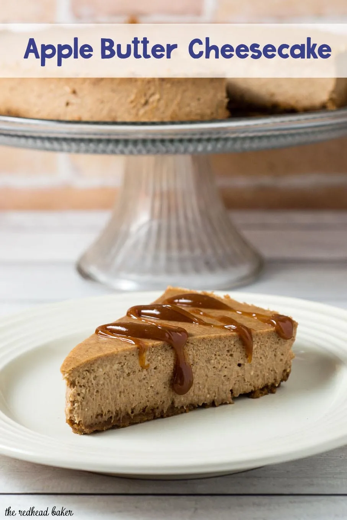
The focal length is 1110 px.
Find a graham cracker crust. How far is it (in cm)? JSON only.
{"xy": [164, 414], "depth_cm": 53.0}
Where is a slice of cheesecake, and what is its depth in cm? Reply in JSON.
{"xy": [175, 360], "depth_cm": 53.6}
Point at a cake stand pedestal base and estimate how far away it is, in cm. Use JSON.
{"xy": [169, 231], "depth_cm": 77.5}
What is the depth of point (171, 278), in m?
0.744
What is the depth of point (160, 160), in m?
0.780
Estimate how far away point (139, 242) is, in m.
0.773
